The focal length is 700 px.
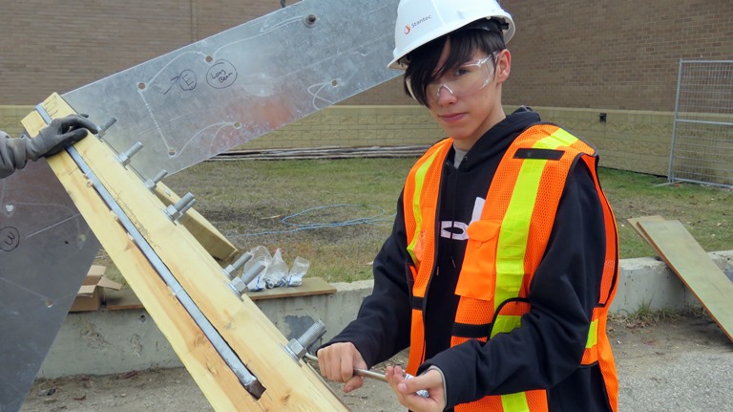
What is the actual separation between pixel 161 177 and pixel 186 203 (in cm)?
75

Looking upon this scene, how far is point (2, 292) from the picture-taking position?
11.1ft

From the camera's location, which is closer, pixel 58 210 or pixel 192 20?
pixel 58 210

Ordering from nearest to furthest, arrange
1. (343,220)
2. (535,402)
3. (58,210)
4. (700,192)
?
(535,402) → (58,210) → (343,220) → (700,192)

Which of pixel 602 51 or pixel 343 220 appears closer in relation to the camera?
pixel 343 220

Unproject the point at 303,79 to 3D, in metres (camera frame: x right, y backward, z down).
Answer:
(-0.34, -3.78, -0.68)

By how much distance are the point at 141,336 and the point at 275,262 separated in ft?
3.63

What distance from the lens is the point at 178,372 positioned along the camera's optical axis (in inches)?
200

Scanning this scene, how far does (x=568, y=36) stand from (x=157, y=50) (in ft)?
31.9

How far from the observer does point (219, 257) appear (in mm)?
6711

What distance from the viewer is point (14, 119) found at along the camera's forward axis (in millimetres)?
16000

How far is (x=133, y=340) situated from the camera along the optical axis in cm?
497

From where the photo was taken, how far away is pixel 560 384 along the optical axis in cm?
180

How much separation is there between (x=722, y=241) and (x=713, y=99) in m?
5.58

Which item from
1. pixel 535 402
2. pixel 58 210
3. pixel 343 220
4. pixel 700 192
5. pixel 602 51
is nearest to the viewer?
pixel 535 402

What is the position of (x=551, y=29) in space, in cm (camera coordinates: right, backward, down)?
(431, -1625, -412)

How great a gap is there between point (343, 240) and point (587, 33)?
960 centimetres

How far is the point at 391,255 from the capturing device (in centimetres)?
219

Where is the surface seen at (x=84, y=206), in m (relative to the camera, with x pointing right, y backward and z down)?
(-1.01, -2.48, 0.00)

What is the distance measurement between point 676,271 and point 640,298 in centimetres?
39

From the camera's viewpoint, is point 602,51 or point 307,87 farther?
point 602,51

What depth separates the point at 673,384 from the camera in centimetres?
504

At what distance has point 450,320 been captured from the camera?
1.92 meters
